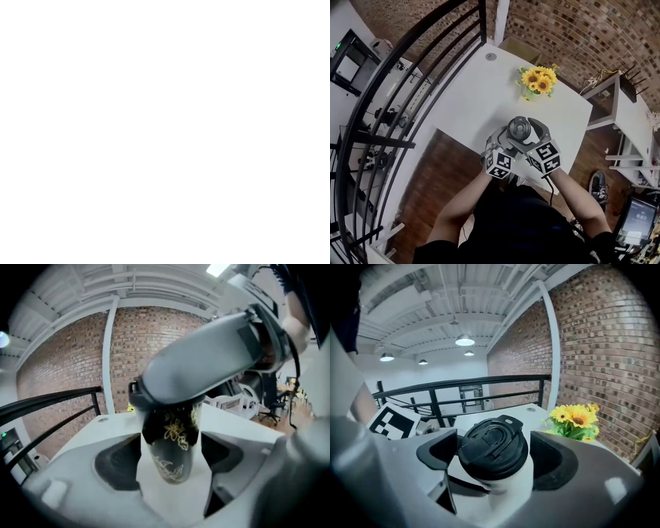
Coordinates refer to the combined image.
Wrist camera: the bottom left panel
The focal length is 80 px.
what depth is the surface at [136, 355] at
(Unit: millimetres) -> ~1004 mm
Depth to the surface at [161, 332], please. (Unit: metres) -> ~1.031 m
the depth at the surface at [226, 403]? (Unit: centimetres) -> ~163.9 cm
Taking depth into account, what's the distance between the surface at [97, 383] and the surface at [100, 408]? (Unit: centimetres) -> ~37.7 cm
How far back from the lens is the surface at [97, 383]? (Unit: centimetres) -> ~91.5 cm
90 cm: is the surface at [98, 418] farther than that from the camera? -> No
